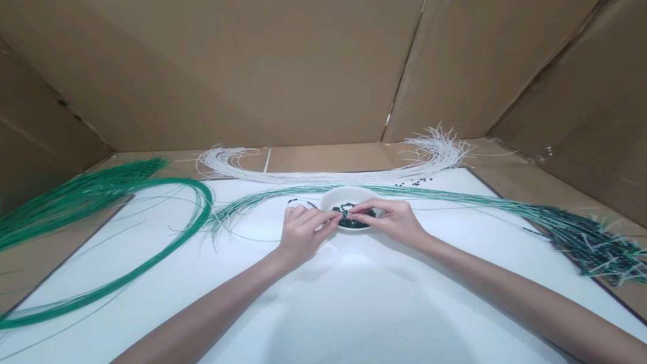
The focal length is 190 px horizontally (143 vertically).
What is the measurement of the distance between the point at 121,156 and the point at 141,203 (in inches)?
11.22

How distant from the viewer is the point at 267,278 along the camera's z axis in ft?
0.824

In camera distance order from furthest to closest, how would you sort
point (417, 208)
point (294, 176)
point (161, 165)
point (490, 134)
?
point (490, 134)
point (161, 165)
point (294, 176)
point (417, 208)

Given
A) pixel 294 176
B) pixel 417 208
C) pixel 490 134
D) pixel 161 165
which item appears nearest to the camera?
pixel 417 208

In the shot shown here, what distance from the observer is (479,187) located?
432 millimetres

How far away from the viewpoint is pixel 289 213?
0.288 m

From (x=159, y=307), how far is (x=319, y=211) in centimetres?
24.1

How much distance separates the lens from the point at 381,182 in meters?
0.441

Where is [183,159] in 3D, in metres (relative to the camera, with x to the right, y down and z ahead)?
(-0.384, -0.082, 0.514)

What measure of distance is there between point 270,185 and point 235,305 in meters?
0.270

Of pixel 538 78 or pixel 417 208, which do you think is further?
pixel 538 78

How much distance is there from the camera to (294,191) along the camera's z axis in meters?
0.421

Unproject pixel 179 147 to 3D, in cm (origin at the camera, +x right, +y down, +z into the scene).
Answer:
(-95.8, -30.7, 124.6)

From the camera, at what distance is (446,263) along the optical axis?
245 millimetres

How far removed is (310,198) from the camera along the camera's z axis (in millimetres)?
393

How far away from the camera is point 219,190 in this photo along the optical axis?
1.384ft

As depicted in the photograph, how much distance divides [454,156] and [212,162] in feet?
2.019

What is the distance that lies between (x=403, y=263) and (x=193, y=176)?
1.635 ft

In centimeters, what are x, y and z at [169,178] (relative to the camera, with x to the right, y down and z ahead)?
(-36.9, -1.2, 45.1)

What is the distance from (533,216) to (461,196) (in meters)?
0.114

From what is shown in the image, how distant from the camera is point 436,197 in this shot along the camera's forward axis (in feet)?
1.313

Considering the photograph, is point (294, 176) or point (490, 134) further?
point (490, 134)

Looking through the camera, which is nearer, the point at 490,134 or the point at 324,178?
the point at 324,178
